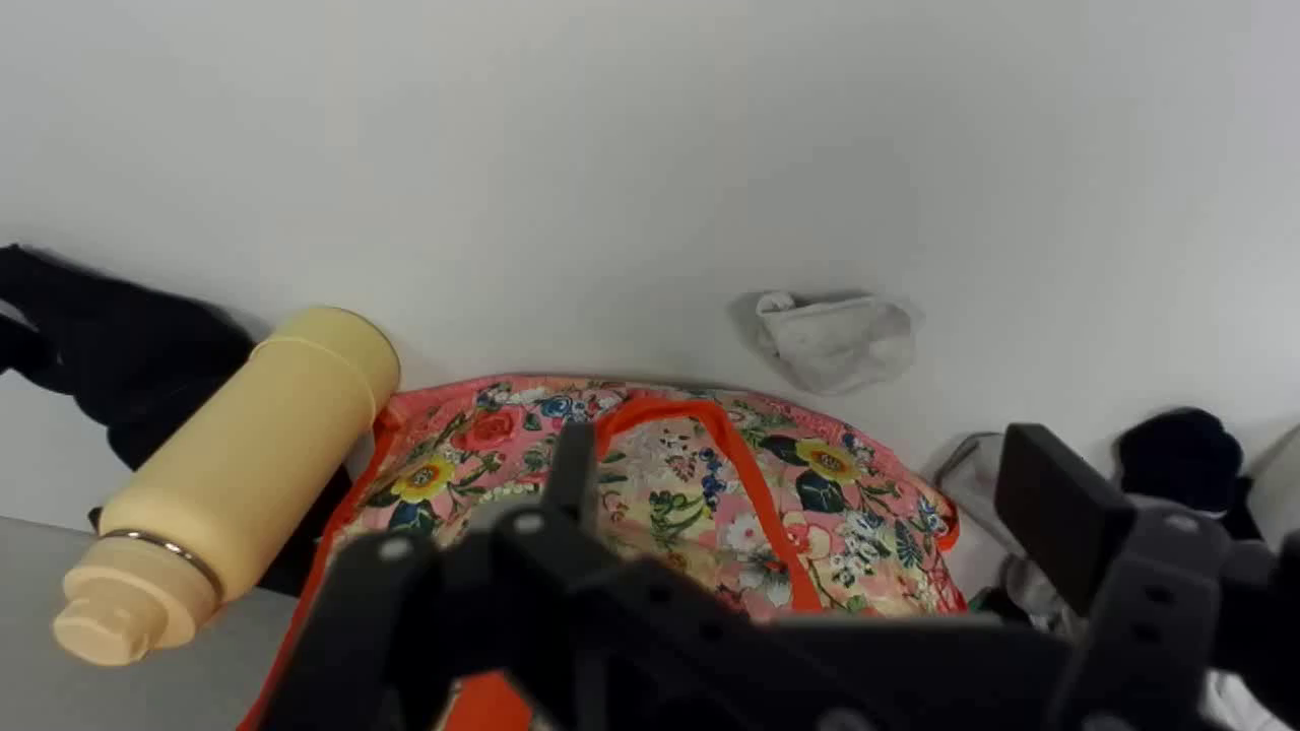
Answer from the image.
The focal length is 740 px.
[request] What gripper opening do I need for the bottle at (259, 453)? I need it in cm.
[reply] ~9.0 cm
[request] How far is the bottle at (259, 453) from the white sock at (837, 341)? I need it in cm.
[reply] ~35.8 cm
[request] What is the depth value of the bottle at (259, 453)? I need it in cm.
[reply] ~44.3 cm
